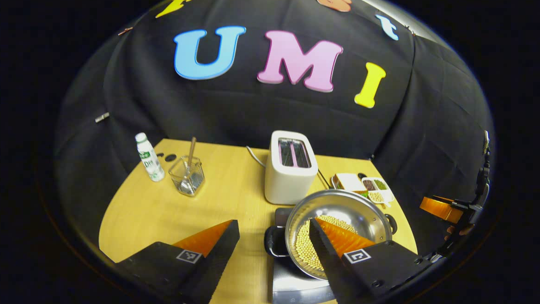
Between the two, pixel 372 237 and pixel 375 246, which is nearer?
pixel 375 246

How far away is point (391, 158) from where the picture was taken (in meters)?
0.769

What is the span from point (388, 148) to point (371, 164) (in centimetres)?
26.4

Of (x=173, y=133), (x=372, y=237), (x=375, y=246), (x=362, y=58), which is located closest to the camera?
(x=375, y=246)

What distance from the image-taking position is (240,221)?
37.9 cm

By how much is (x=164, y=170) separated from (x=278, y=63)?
701 mm

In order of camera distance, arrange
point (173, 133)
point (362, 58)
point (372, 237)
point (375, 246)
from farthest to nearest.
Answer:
point (173, 133)
point (362, 58)
point (372, 237)
point (375, 246)

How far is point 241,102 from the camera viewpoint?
2.103 feet

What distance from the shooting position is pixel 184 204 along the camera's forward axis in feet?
1.284

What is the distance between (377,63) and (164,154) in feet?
3.957

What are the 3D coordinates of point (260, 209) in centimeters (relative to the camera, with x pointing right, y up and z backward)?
(-3.1, -20.3, -42.5)

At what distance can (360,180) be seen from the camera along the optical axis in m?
0.507

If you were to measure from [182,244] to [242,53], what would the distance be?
693 mm

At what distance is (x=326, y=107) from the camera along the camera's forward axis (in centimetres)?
66.2

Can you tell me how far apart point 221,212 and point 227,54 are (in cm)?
67.9

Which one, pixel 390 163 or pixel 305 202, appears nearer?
pixel 305 202

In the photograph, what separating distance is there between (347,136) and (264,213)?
66.0 cm

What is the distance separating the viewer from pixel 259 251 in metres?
0.302

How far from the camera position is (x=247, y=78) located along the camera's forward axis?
56.9 cm

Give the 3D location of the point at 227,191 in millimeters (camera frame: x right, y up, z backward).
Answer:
(-147, -152, -473)

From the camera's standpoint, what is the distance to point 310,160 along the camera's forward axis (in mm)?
409

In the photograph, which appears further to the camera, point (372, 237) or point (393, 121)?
point (393, 121)

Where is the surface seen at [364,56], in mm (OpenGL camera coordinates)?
(459, 546, -469)
